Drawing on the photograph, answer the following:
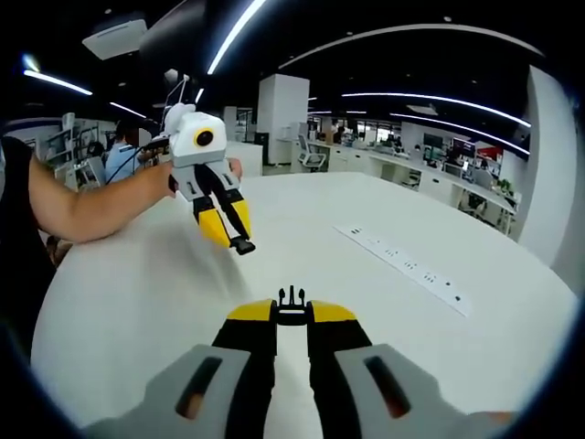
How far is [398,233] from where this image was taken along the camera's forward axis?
36.2cm

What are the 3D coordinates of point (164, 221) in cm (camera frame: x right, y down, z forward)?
(-27.9, 0.7, 35.4)

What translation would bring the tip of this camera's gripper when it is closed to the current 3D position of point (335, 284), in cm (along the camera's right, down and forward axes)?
(4.4, 2.9, 10.3)

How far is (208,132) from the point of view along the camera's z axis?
20.4 cm

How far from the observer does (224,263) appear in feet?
0.841

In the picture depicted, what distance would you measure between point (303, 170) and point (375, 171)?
4.725 ft

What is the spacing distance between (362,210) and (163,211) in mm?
497

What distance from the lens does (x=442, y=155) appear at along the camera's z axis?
3764 millimetres

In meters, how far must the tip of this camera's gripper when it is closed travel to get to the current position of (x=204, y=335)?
0.118

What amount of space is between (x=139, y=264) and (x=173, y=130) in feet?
0.679

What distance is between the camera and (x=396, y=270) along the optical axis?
0.254m

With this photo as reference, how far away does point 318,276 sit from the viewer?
0.244m

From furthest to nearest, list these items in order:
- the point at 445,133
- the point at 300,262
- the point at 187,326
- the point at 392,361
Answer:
1. the point at 445,133
2. the point at 300,262
3. the point at 187,326
4. the point at 392,361

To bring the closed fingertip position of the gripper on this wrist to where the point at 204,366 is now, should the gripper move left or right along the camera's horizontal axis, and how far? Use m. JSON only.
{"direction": "left", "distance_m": 0.046}

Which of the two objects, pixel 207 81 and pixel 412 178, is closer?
pixel 412 178

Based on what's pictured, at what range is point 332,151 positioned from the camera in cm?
297.7

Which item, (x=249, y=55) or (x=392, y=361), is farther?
(x=249, y=55)

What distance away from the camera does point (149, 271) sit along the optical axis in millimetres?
217

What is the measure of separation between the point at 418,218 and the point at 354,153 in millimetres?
2442

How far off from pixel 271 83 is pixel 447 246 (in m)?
5.142

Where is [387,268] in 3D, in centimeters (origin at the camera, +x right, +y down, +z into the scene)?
(14.4, 7.5, 25.9)

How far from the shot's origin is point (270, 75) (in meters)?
3.959

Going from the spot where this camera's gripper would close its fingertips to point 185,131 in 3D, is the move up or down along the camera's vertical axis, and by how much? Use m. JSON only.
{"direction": "up", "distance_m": 0.161}

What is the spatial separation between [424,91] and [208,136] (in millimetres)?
5074

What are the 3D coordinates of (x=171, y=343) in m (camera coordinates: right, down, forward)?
(-0.121, 0.126, 0.135)

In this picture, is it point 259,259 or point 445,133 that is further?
point 445,133

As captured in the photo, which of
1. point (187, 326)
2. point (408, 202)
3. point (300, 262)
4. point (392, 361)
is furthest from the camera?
point (408, 202)
